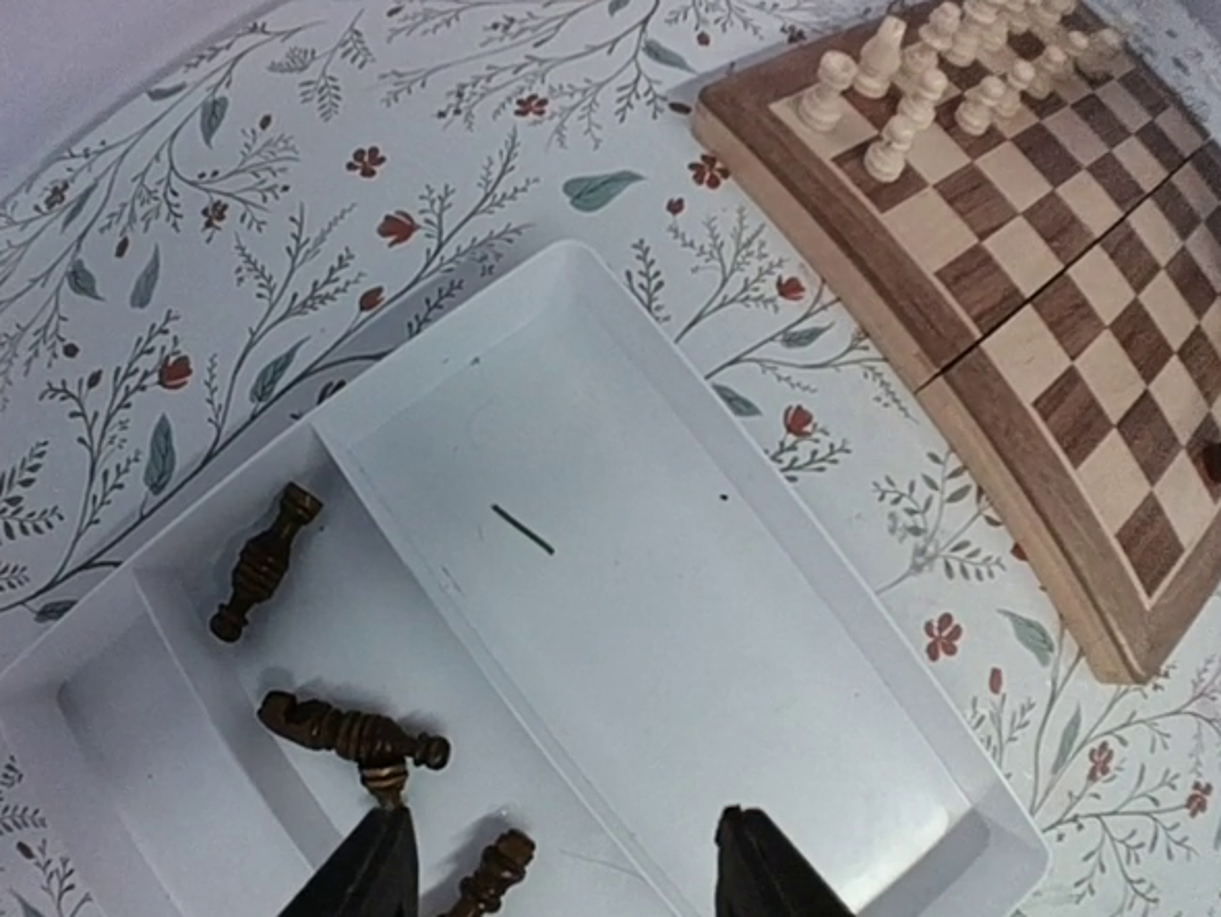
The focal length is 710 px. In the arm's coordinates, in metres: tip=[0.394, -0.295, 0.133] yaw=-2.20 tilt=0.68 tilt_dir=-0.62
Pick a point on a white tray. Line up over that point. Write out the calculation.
White tray: pixel (679, 665)
Going straight down, the gripper lands at: (572, 738)
Gap right in the picture ≈ 0.034 m
Gap up in the picture ≈ 0.023 m
Picture right, in the arm's axes = (cos(yaw), sin(yaw)) = (cos(-2.20), sin(-2.20)) = (-0.589, -0.808)
Picture up, in the arm's axes = (-sin(yaw), cos(yaw)) = (0.808, -0.589)
Move = gap right · picture right + gap up · picture up = 0.034 · (-0.589, -0.808) + 0.023 · (0.808, -0.589) = (-0.001, -0.041) m
New position = tip + move = (0.394, -0.295) + (-0.001, -0.041) = (0.393, -0.336) m
Distance to move = √((-0.001)² + (-0.041)²) = 0.041 m
Lined up to begin with (within 0.02 m)? 0.041 ≥ 0.02, so no
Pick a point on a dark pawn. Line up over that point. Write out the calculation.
Dark pawn: pixel (265, 557)
Going straight down, the gripper lands at: (572, 738)
Gap right in the picture ≈ -0.099 m
Gap up in the picture ≈ 0.055 m
Picture right, in the arm's axes = (cos(yaw), sin(yaw)) = (cos(-2.20), sin(-2.20)) = (-0.589, -0.808)
Picture up, in the arm's axes = (-sin(yaw), cos(yaw)) = (0.808, -0.589)
Move = gap right · picture right + gap up · picture up = -0.099 · (-0.589, -0.808) + 0.055 · (0.808, -0.589) = (0.103, 0.048) m
New position = tip + move = (0.394, -0.295) + (0.103, 0.048) = (0.497, -0.247) m
Distance to move = √(0.103² + 0.048²) = 0.114 m
Lined up to begin with (within 0.02 m)? 0.114 ≥ 0.02, so no
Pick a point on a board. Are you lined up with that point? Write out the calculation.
Board: pixel (1037, 272)
Going straight down, the gripper lands at: (572, 738)
Gap right in the picture ≈ 0.184 m
Gap up in the picture ≈ 0.161 m
Picture right, in the arm's axes = (cos(yaw), sin(yaw)) = (cos(-2.20), sin(-2.20)) = (-0.589, -0.808)
Picture up, in the arm's axes = (-sin(yaw), cos(yaw)) = (0.808, -0.589)
Move = gap right · picture right + gap up · picture up = 0.184 · (-0.589, -0.808) + 0.161 · (0.808, -0.589) = (0.022, -0.244) m
New position = tip + move = (0.394, -0.295) + (0.022, -0.244) = (0.416, -0.539) m
Distance to move = √(0.022² + (-0.244)²) = 0.245 m
Lined up (within 0.02 m)? 0.245 ≥ 0.02, so no
